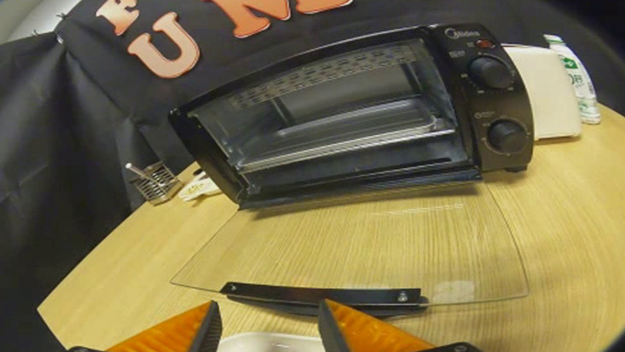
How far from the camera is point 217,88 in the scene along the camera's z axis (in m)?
0.27

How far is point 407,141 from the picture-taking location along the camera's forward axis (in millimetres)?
256

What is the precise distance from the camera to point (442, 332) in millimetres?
140

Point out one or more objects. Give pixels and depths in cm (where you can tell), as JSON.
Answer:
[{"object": "white bottle", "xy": [577, 84]}, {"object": "black toaster oven", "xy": [353, 110], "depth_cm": 41.2}, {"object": "white tray", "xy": [251, 347], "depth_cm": 17.6}]

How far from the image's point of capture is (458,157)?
24.8cm

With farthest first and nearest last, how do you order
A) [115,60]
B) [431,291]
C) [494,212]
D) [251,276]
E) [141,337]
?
[115,60] > [251,276] > [494,212] > [431,291] > [141,337]

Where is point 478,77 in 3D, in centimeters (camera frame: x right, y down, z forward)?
(13.5, -9.4, 18.1)

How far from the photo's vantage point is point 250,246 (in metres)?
0.30

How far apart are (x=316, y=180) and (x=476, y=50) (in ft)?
0.76

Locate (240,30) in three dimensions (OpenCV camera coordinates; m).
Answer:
(-0.184, -0.488, 0.680)

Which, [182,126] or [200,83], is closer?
[182,126]

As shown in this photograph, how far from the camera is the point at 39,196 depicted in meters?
0.58

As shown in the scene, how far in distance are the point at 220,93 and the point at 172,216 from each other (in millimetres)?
344

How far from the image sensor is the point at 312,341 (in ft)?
0.53

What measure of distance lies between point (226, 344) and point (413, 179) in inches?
9.70

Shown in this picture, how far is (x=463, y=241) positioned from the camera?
0.651 ft

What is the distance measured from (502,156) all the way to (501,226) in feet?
0.25

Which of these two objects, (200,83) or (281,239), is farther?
(200,83)
